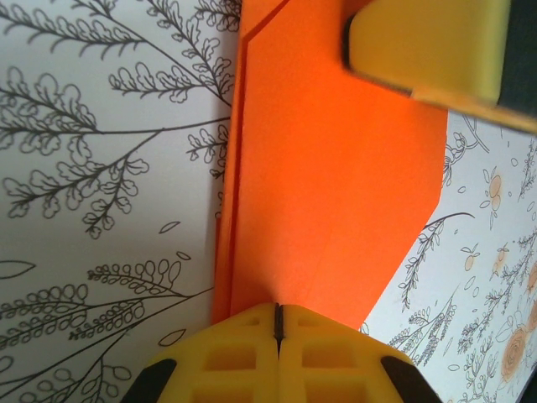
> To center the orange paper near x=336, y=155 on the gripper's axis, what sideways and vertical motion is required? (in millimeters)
The gripper should go 18 millimeters to the right and 41 millimeters up.
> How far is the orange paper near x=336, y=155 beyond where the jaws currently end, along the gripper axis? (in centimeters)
2.5 centimeters from the fingertips.
